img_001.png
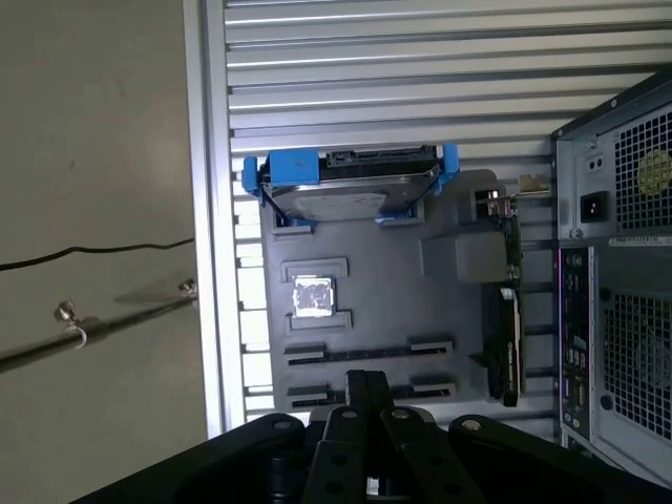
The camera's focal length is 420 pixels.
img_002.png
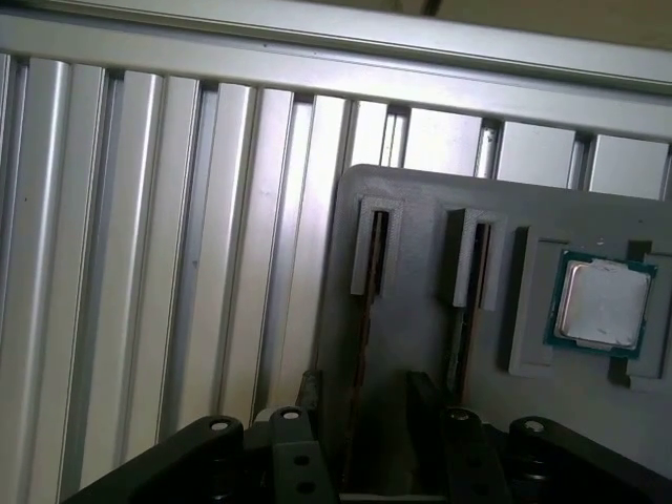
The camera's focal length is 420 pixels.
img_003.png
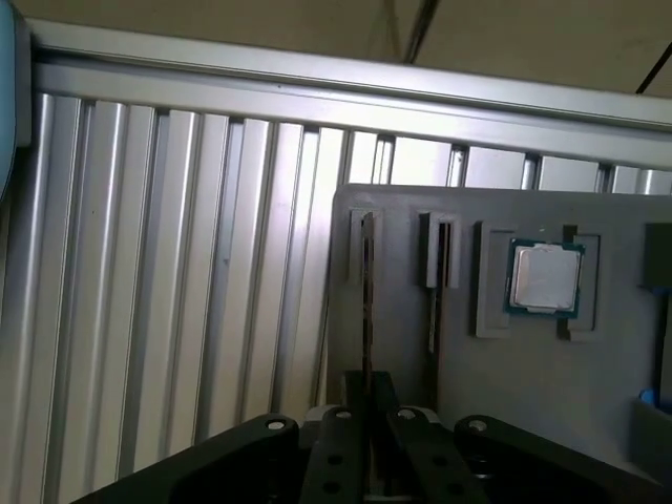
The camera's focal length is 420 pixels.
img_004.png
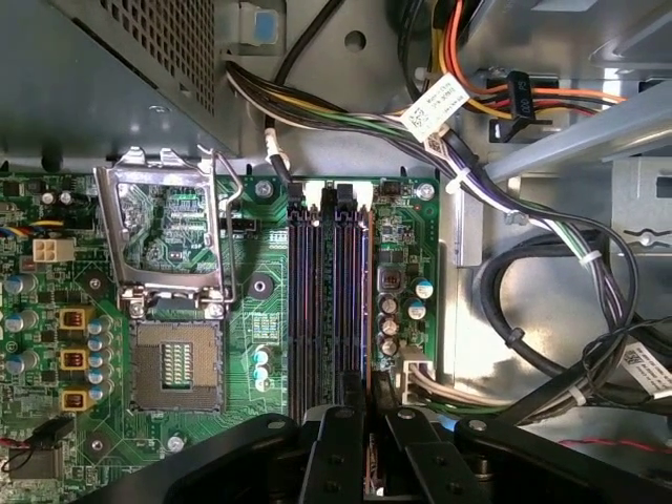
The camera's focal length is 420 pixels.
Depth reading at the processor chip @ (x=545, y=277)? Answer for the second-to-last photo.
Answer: The estimated depth of the processor chip @ (x=545, y=277) from the camera is 0.201 meters.
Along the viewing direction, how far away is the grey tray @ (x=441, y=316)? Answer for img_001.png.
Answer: Measured from the camera, the grey tray @ (x=441, y=316) is 0.372 meters away.
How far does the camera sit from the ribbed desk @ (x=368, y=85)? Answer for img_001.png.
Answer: The ribbed desk @ (x=368, y=85) lies at roughly 0.381 meters from the camera.
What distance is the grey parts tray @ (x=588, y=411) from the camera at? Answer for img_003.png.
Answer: The grey parts tray @ (x=588, y=411) sits 0.216 meters from the camera.
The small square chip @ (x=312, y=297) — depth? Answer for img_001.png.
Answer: The small square chip @ (x=312, y=297) appears at a camera distance of 0.361 meters.
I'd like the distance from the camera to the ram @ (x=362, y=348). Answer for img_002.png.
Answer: Seen from the camera, the ram @ (x=362, y=348) lies at a depth of 0.157 meters.
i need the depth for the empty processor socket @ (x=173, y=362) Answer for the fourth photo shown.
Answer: From where the picture was taken, the empty processor socket @ (x=173, y=362) is about 0.189 meters away.
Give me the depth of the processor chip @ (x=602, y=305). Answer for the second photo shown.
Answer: The photo places the processor chip @ (x=602, y=305) at a depth of 0.154 meters.
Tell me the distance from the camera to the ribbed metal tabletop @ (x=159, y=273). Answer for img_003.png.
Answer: The camera depth at the ribbed metal tabletop @ (x=159, y=273) is 0.221 meters.
